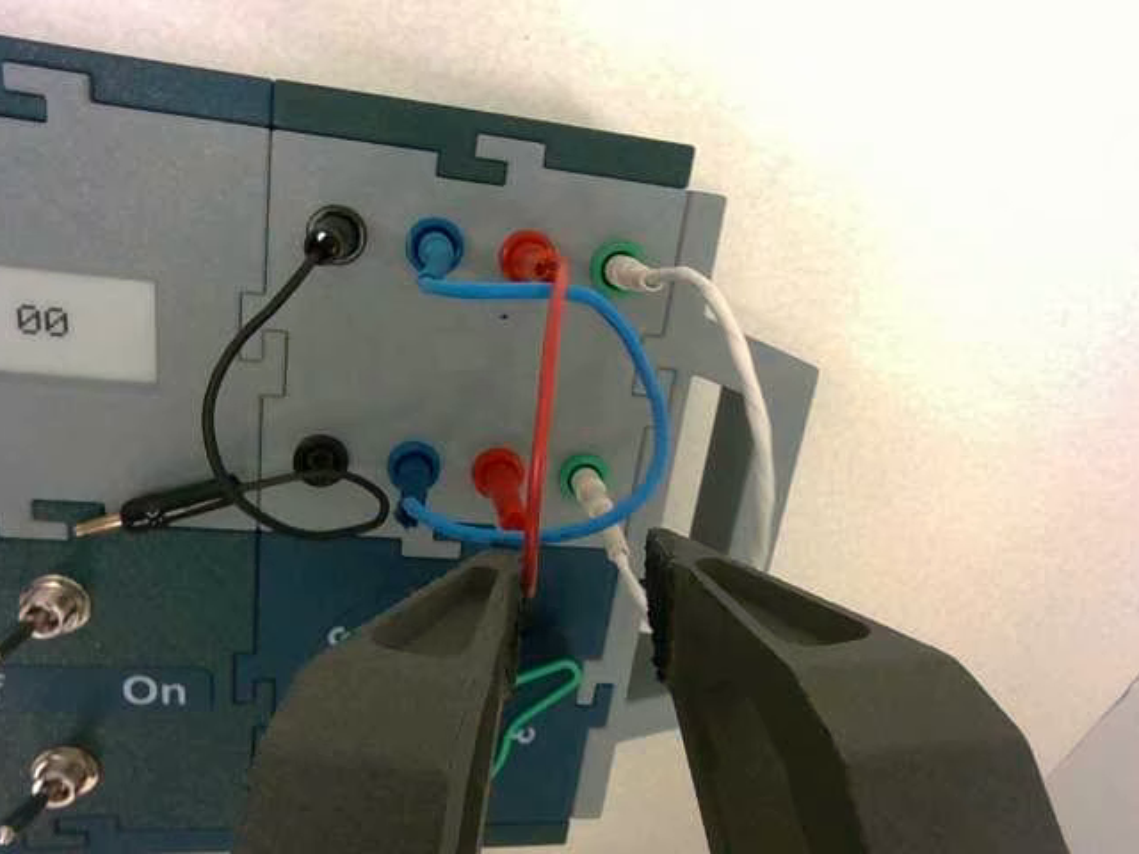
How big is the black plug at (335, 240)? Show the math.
Physical size ≈ 1.3 cm
Endpoints: (335, 205), (335, 264)
Size in pixels = 264 - 205 = 59 px
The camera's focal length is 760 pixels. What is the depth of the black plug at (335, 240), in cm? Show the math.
Distance = focal length * physical size / size in pixels = 760 * 1.3 / 59 = 16.7 cm
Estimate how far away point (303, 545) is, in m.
0.201
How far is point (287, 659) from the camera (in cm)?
21.1
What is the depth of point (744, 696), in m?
0.092
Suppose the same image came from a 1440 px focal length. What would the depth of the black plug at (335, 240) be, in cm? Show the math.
Distance = focal length * physical size / size in pixels = 1440 * 1.3 / 59 = 31.7 cm
